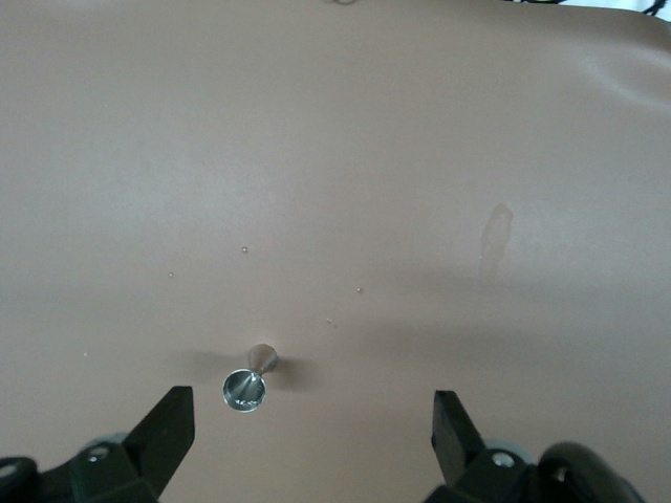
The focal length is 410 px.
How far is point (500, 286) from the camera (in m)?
0.57
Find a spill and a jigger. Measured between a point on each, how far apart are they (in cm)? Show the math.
Spill: at (495, 238), depth ≈ 56.2 cm
Jigger: at (243, 388), depth ≈ 46.1 cm
Gap across the image ≈ 36.9 cm
Depth gap = 56.2 - 46.1 = 10.1 cm
Total distance = sqrt(gap across the image^2 + depth gap^2) = sqrt(36.9^2 + 10.1^2) = 38.3 cm
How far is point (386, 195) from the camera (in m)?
0.56
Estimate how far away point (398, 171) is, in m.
0.55
